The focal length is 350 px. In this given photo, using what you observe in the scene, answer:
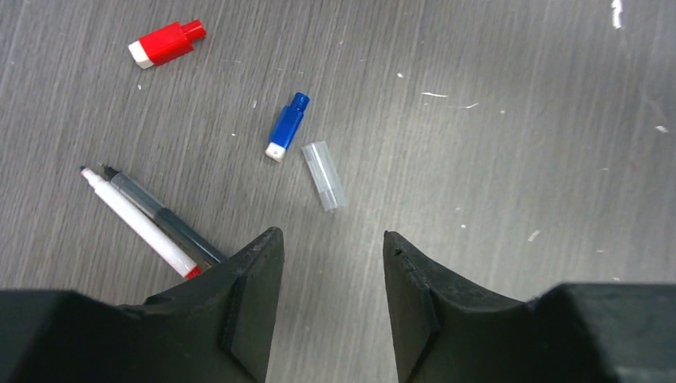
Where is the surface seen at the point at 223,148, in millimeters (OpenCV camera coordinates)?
(-66, -26, 199)

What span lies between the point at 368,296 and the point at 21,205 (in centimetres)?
20.0

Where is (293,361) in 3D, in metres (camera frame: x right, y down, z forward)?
(-0.026, 0.100, 0.205)

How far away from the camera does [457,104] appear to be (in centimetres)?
22.0

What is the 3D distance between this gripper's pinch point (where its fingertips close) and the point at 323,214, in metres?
0.059

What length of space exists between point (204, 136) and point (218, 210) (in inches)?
1.71

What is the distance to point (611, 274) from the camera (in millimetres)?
236

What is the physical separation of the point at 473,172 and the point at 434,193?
0.030 meters

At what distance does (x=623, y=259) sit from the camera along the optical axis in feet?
0.780

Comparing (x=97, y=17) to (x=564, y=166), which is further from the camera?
(x=564, y=166)

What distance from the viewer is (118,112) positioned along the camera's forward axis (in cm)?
19.1

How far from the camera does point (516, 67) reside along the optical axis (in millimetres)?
226

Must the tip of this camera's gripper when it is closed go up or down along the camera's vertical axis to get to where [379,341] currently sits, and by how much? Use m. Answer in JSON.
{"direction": "down", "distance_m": 0.074}

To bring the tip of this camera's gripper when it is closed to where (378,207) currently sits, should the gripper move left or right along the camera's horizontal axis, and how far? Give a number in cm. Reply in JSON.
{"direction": "right", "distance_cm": 2.7}

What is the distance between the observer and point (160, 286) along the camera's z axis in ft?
0.636

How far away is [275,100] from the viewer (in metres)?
0.203

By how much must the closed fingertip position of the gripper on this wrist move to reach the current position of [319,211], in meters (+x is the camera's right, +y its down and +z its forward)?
(-0.009, -0.007, 0.058)

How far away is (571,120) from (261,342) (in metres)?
0.242

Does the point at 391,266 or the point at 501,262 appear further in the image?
the point at 501,262

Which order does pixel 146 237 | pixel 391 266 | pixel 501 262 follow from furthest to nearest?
pixel 501 262, pixel 146 237, pixel 391 266

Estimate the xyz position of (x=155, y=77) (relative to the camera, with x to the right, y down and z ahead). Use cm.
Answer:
(-10.3, -6.6, 19.4)

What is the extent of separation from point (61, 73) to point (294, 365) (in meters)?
0.211

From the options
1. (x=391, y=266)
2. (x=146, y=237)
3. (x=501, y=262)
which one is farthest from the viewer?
(x=501, y=262)

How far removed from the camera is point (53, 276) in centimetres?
18.6

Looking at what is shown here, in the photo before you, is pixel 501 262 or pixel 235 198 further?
pixel 501 262

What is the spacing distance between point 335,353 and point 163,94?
0.597 ft

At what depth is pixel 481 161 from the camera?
0.729ft
